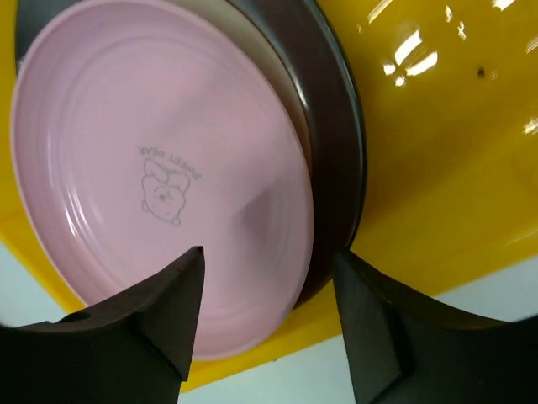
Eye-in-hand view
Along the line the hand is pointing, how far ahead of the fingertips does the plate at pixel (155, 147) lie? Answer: 0.067 metres along the approach axis.
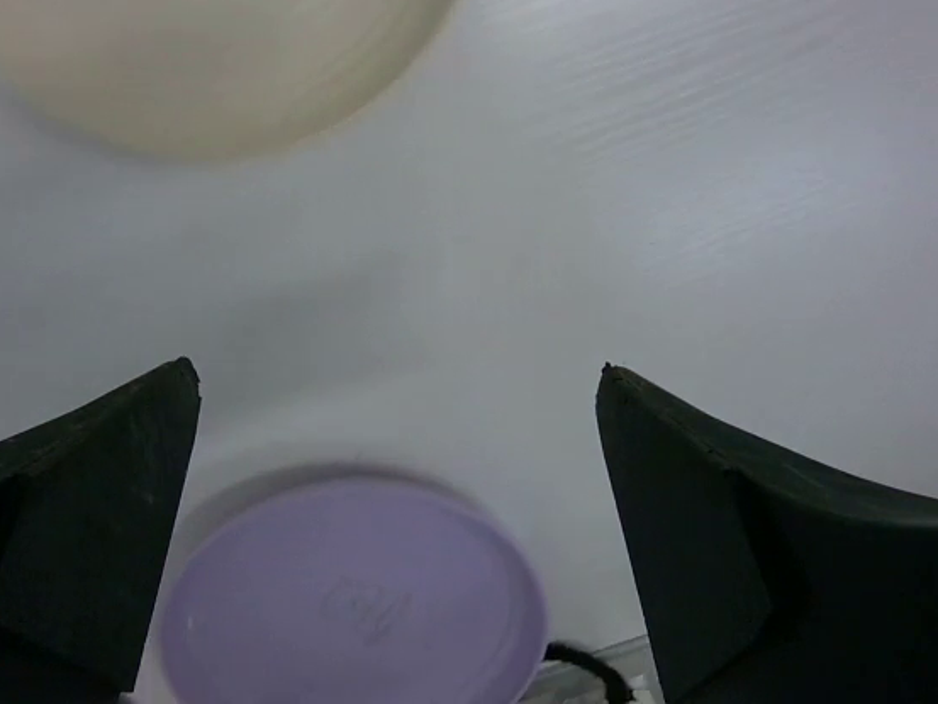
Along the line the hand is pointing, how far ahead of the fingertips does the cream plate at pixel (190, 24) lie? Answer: 0.150 metres along the approach axis.
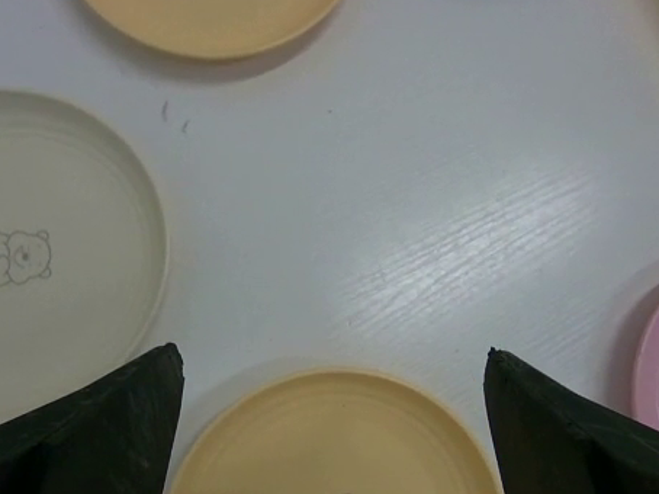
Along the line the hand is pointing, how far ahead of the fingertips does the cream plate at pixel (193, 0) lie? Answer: 0.308 metres along the approach axis.
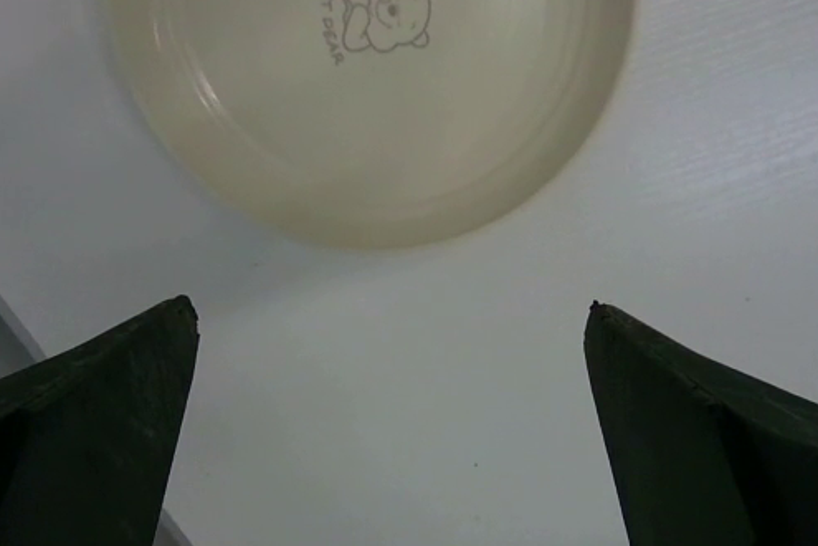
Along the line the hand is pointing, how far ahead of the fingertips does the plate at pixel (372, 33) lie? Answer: 0.150 metres along the approach axis.
